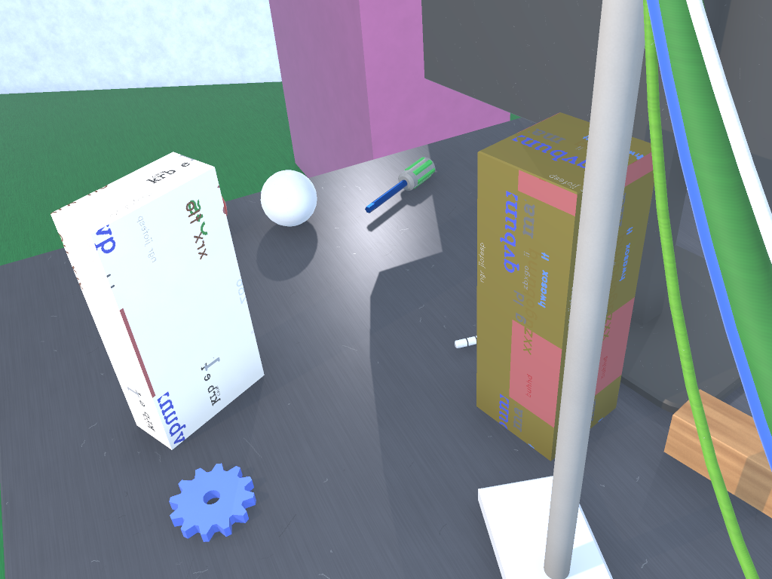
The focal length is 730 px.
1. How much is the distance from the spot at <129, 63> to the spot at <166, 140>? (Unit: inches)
around 27in
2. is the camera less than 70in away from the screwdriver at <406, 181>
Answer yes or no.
yes
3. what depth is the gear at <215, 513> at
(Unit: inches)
around 18in
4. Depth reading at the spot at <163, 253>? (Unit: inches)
around 18in
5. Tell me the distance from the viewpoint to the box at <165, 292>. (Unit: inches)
around 18in
